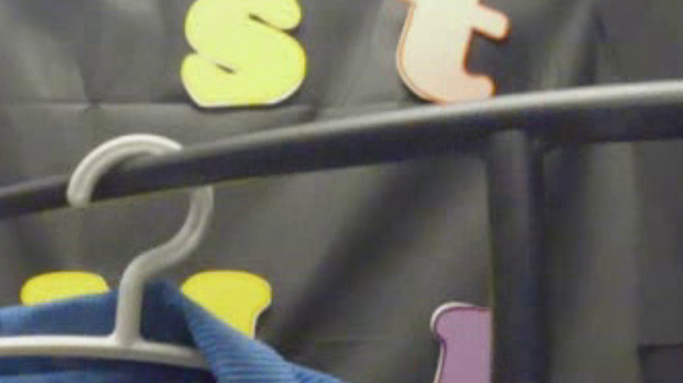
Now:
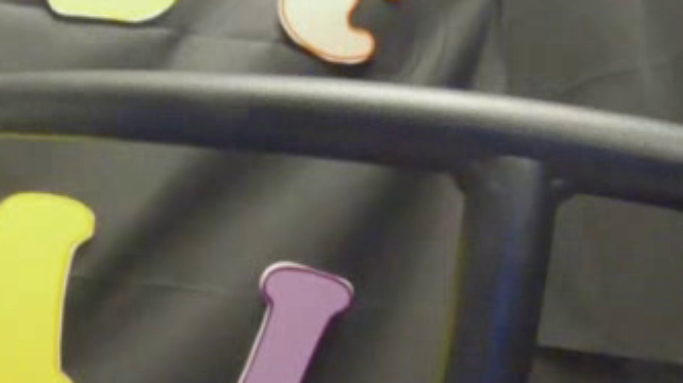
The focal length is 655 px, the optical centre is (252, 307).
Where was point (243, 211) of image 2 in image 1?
[404, 263]
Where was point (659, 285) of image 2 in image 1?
out of view
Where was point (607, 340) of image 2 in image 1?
out of view
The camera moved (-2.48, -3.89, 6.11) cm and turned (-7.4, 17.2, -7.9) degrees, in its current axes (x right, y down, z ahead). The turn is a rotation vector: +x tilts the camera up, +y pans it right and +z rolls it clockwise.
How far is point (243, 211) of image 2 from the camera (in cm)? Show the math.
Match in image 1: (404, 263)
Lens distortion: too large to triangulate
Estimated depth ≈ 84.6 cm
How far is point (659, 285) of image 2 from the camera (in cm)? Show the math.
Match in image 1: out of view, so can't triangulate
Estimated depth ≈ 61.8 cm
